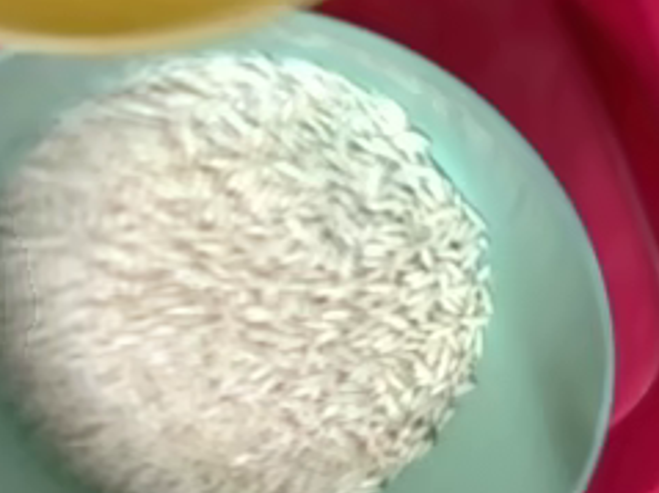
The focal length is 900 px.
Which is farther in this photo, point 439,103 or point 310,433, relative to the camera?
point 310,433

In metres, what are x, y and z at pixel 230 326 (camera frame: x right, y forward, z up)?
(-0.017, 0.167, -0.015)

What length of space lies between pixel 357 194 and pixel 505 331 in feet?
0.125

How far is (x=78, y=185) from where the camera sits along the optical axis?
0.525 feet

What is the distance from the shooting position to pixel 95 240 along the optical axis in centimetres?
16.2

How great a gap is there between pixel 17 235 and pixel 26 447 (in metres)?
0.040

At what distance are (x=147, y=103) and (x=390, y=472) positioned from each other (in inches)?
3.32

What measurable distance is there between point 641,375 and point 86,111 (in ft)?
0.401

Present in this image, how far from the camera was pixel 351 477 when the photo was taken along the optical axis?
7.06 inches

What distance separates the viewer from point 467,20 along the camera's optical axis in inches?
6.36

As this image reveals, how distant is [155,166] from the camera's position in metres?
0.159

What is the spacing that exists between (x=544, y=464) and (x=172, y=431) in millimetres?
71

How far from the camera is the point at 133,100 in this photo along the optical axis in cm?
15.7

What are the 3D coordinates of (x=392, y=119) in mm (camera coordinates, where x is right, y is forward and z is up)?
(12, 158, 22)

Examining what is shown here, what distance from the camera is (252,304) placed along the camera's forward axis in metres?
0.165

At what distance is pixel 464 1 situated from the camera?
160 millimetres

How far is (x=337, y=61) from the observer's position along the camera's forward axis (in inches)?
6.03

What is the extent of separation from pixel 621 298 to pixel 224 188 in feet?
0.275

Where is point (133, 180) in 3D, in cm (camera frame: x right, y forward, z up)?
(-3.2, 16.0, 1.1)
